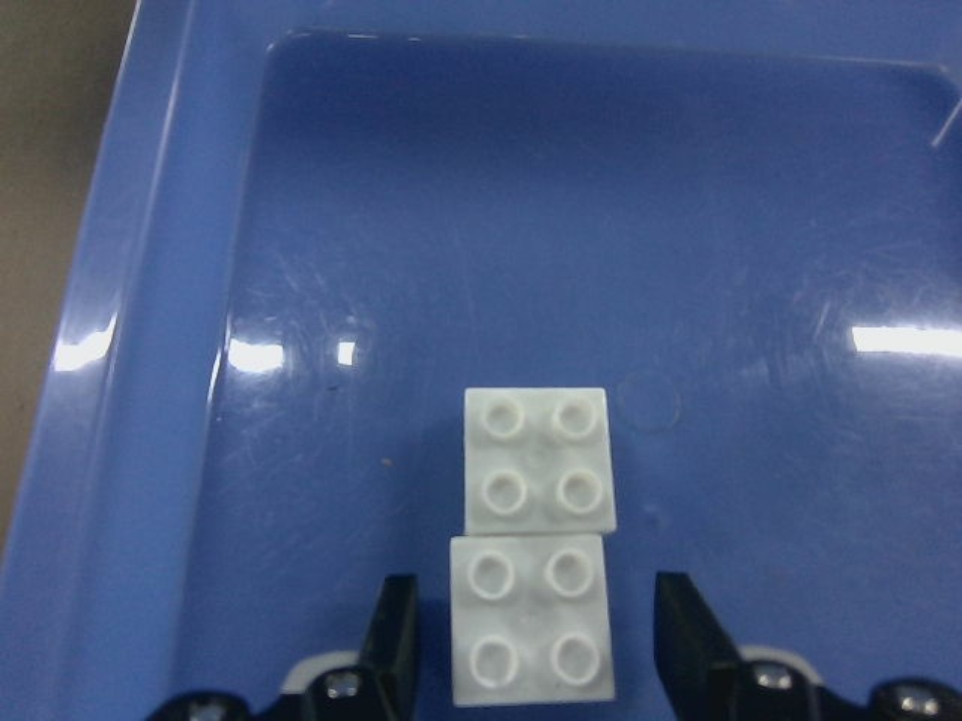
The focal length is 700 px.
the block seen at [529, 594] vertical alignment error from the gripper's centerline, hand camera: 1.4 cm up
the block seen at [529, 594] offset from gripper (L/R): 0.3 cm left
